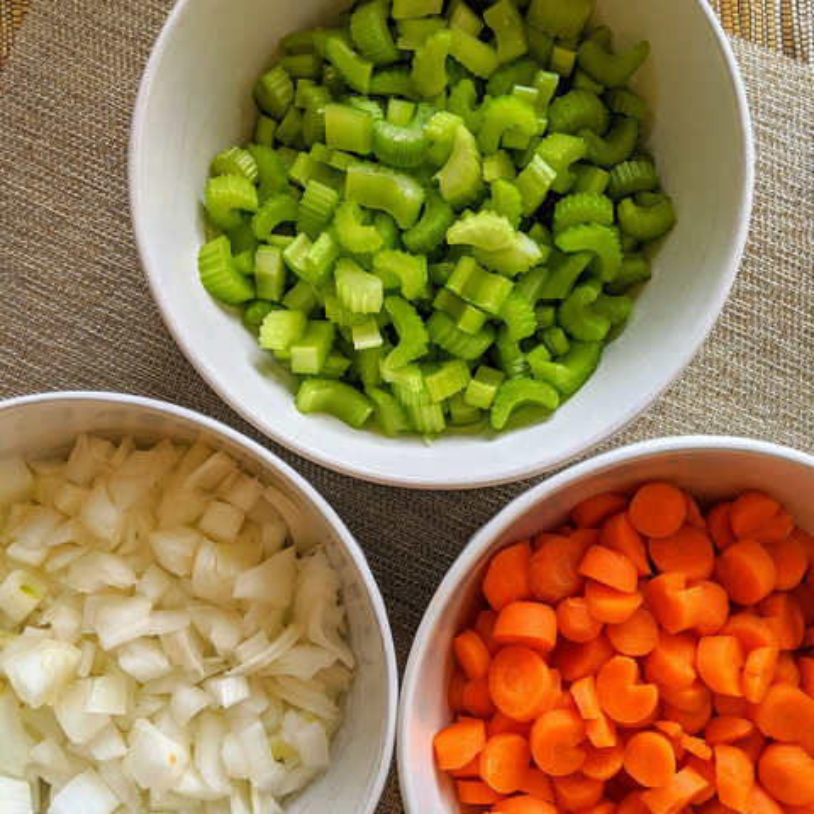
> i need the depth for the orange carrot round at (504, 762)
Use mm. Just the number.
348
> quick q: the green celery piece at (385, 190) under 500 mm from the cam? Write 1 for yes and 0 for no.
1
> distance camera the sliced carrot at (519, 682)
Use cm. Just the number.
34.6
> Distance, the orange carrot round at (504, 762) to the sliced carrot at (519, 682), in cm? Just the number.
2.1
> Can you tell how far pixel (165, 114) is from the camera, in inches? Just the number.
13.5
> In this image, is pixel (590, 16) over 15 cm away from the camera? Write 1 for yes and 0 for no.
1
